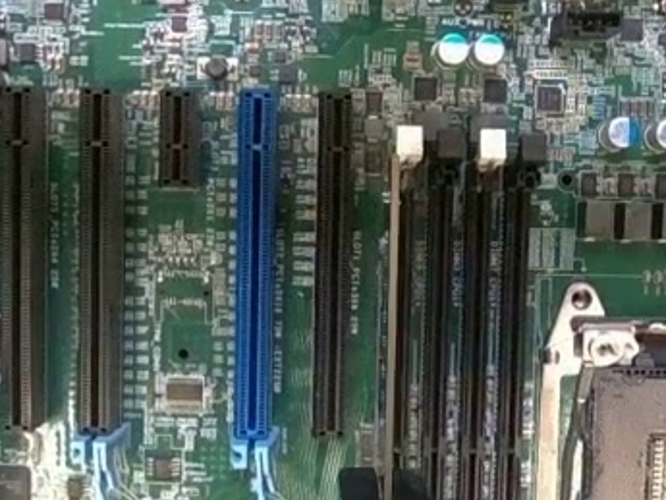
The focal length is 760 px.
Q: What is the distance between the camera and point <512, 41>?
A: approximately 204 millimeters
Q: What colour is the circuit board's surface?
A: The circuit board's surface is green.
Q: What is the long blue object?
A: An expansion card slot
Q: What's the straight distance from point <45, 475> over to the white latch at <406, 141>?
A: approximately 132 millimeters
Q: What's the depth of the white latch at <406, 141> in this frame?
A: approximately 187 millimeters
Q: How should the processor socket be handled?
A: Gently, without touching the contacts inside
